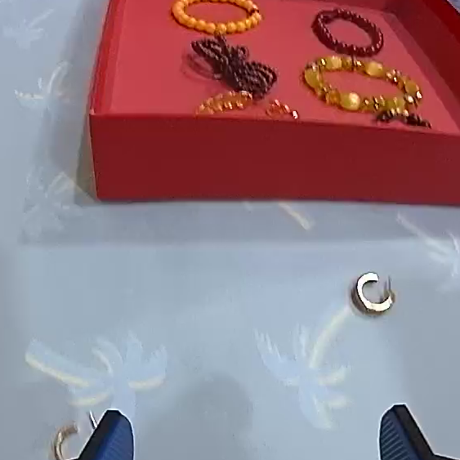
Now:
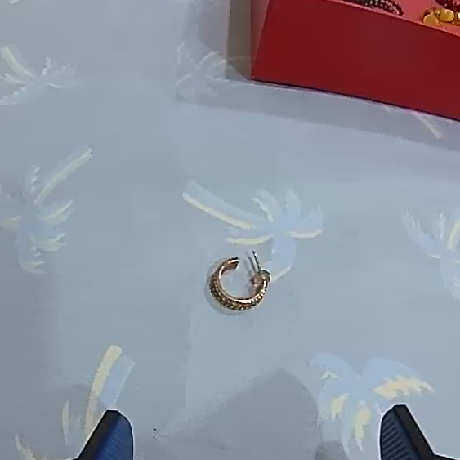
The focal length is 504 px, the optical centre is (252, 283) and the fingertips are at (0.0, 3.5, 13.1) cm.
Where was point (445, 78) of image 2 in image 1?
[313, 165]
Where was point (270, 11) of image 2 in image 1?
[99, 140]
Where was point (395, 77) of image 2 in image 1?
[254, 174]
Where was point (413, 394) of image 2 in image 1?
out of view
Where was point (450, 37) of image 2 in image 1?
[312, 127]
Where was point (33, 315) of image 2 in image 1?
out of view
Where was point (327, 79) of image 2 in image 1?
[178, 189]
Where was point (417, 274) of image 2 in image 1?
[273, 406]
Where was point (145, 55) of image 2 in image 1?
out of view
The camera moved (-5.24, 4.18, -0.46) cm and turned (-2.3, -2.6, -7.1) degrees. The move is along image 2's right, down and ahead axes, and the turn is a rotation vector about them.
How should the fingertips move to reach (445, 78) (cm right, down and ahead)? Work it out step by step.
In image 1: (313, 165)
Lens distortion: too large to triangulate
Depth by eye ~ 21.3 cm
Right of the camera ~ 9.2 cm
Down from the camera ~ -9.8 cm
From the fingertips = (right, down, depth) - fingertips = (9.2, -9.8, 21.3) - (0.0, 3.5, 13.1) = (9.2, -13.3, 8.2) cm
Between the fingers? no
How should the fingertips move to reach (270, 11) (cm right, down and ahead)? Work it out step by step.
In image 1: (99, 140)
Lens distortion: too large to triangulate
Depth by eye ~ 18.7 cm
Right of the camera ~ 0.8 cm
Down from the camera ~ -11.3 cm
From the fingertips = (right, down, depth) - fingertips = (0.8, -11.3, 18.7) - (0.0, 3.5, 13.1) = (0.8, -14.8, 5.6) cm
Between the fingers? no
